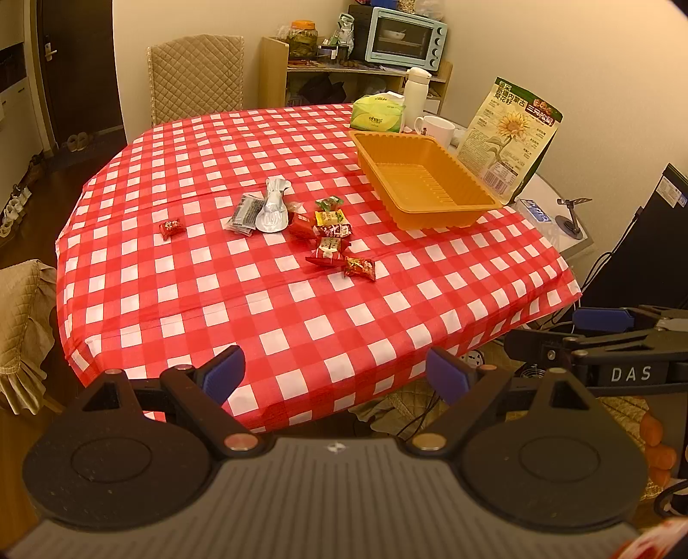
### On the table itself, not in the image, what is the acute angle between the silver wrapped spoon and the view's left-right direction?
84 deg

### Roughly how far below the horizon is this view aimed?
48 deg

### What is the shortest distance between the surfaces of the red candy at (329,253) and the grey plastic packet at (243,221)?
9.7 cm

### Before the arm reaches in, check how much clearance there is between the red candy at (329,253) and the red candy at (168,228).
19.6 cm

